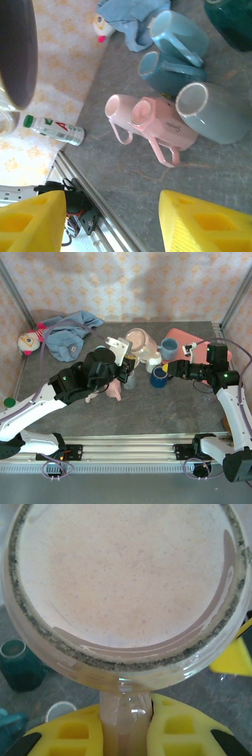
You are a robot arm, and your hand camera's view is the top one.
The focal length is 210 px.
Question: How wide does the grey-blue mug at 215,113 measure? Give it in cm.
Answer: 7.3

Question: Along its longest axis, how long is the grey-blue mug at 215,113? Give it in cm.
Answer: 12.0

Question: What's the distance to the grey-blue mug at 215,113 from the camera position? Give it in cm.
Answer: 28.4

